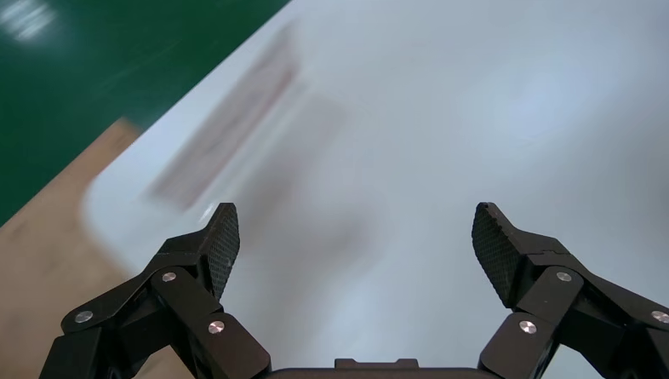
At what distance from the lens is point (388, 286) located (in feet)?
1.253

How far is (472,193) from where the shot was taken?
0.414 meters

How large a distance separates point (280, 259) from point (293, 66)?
0.205 meters

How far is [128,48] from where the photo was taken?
37.6 centimetres

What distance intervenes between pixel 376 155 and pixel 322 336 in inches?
7.68

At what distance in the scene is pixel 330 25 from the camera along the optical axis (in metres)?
0.414

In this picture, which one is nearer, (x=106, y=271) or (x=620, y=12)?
(x=106, y=271)

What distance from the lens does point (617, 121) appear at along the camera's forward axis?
458 millimetres

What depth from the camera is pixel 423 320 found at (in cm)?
38.4

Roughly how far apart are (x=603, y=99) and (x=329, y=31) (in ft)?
1.135

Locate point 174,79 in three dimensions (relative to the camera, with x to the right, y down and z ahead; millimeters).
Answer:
(-166, -114, 381)

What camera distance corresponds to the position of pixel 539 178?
16.92 inches

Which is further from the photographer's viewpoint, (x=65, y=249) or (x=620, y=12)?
(x=620, y=12)

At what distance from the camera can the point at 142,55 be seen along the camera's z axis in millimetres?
377

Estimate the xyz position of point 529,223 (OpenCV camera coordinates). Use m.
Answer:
(0.218, 0.038, 0.416)

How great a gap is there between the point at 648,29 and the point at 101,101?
0.662 metres

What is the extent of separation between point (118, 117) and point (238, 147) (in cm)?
12.3

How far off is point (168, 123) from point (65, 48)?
0.431 feet

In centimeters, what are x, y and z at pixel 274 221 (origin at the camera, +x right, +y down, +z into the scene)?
(-6.1, 3.2, 37.2)

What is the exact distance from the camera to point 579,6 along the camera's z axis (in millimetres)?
477
